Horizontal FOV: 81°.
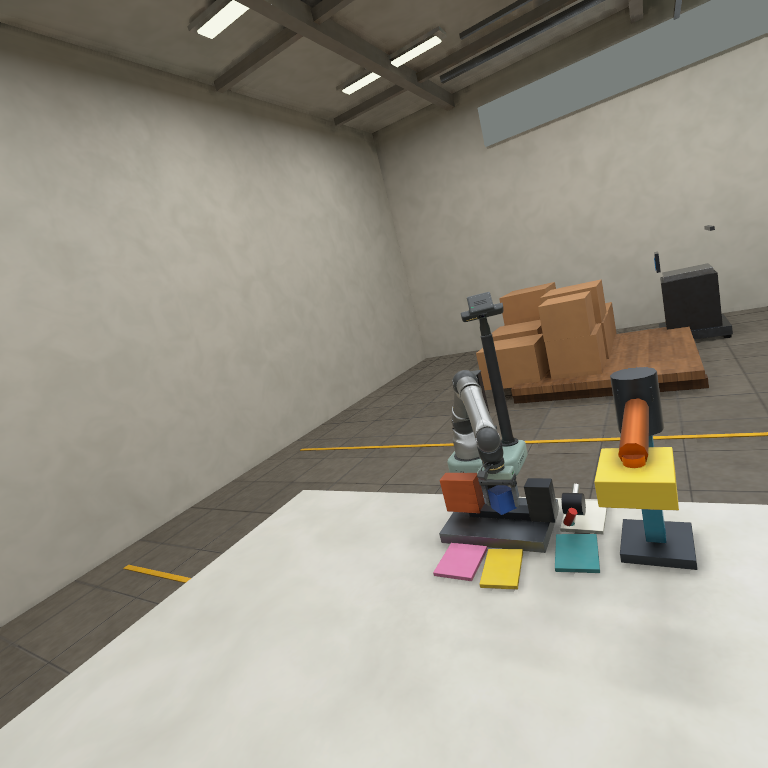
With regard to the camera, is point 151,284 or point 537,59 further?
point 537,59

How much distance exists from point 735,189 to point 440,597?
320.94 inches

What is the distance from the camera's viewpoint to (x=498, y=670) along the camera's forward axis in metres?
1.041

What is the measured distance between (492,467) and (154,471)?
425.5 cm

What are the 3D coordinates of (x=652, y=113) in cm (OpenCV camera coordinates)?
(411.6, -414.7, 684.3)

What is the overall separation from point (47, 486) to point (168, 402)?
1327 millimetres

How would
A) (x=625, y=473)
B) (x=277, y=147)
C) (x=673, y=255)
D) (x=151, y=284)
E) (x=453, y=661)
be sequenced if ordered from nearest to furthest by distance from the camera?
(x=625, y=473), (x=453, y=661), (x=151, y=284), (x=277, y=147), (x=673, y=255)

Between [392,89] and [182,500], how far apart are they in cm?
676.9

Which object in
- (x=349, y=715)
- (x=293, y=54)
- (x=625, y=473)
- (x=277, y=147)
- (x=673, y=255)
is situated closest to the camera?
(x=625, y=473)

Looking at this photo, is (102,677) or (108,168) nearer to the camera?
(102,677)

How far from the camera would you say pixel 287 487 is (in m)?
4.749

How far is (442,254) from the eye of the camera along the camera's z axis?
9144mm

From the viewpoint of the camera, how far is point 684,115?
6670mm

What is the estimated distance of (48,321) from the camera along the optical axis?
3959 millimetres

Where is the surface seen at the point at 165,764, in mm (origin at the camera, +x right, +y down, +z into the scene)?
(-502, 875, 1026)

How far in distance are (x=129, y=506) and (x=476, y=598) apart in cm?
418.3

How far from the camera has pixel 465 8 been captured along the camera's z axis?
5543 mm

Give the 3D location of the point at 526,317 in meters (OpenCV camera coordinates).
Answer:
(2.132, -0.995, 6.678)

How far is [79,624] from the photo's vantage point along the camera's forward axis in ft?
10.611

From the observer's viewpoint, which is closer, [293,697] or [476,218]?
[293,697]

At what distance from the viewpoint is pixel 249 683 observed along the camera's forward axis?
3.915 feet

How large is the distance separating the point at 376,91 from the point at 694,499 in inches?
287.74

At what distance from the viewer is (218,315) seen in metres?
5.482
